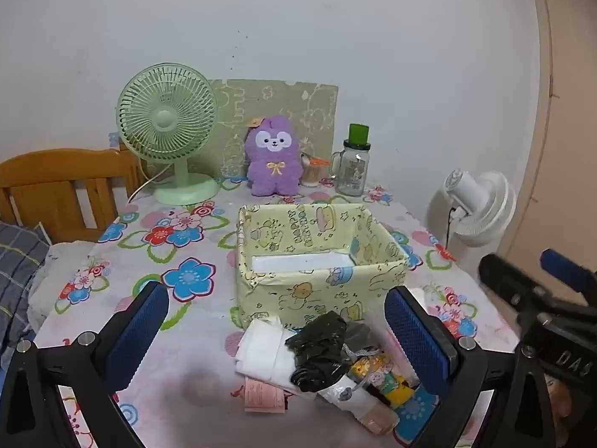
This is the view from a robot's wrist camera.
Question: Does the right side of the frame lie nearer to the green desk fan than the left side does?
Answer: no

Question: If the green desk fan is pushed straight away from the purple plush toy, which way does the green desk fan slide in the image, left or right?
Answer: left

